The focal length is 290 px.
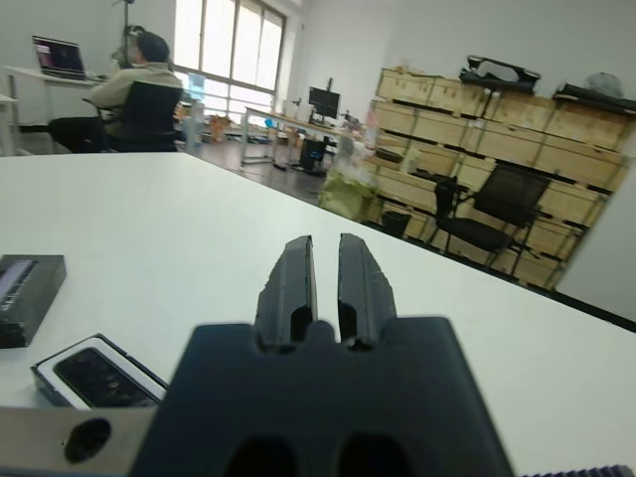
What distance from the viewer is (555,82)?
2.377 metres

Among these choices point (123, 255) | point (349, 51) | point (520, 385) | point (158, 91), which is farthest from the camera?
point (349, 51)

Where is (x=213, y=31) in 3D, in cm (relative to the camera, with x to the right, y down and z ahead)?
(-166.6, -323.9, 422.8)

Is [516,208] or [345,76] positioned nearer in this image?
[516,208]

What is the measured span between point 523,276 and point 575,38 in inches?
76.98

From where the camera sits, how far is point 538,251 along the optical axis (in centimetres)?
247.2

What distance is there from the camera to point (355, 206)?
2.637 meters

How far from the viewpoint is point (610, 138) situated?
211.3 centimetres

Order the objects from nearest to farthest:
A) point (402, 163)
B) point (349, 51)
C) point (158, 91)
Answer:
point (158, 91) < point (402, 163) < point (349, 51)

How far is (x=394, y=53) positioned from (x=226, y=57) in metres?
2.856

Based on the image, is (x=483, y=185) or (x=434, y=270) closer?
(x=434, y=270)

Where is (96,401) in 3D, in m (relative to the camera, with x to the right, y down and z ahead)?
(-0.152, 0.097, 0.191)

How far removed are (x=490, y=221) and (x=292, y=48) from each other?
4.060m

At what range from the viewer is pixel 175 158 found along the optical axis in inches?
35.64

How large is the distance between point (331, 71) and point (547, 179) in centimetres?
327.9

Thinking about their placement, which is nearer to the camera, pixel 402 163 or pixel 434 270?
pixel 434 270

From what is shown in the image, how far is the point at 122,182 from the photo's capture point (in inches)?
24.22

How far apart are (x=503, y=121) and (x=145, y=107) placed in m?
2.831

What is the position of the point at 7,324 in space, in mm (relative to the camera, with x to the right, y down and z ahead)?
(-250, 54, 221)

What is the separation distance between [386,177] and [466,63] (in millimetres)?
1252

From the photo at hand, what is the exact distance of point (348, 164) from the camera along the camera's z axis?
2.821m

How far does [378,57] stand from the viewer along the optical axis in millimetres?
3711

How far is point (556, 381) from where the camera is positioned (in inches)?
13.70
